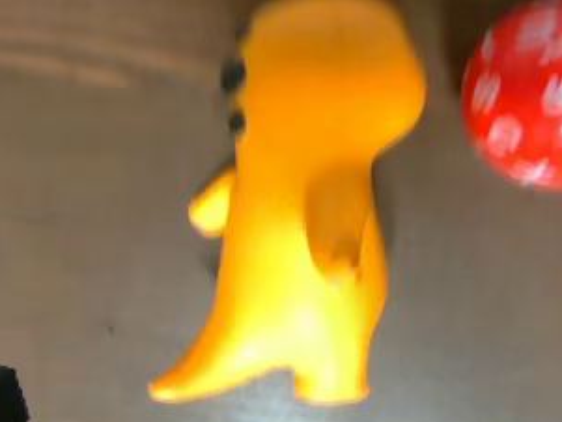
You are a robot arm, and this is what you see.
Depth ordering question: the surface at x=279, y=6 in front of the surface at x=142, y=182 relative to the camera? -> yes
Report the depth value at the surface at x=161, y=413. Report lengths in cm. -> approximately 26.3 centimetres
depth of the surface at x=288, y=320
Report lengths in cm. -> approximately 18.9 centimetres
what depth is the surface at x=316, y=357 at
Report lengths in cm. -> approximately 19.6 centimetres
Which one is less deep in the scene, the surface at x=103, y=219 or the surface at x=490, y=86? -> the surface at x=490, y=86
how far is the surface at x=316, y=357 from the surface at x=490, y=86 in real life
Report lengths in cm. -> approximately 10.2 centimetres
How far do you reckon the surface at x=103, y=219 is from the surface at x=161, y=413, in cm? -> approximately 8.6 centimetres
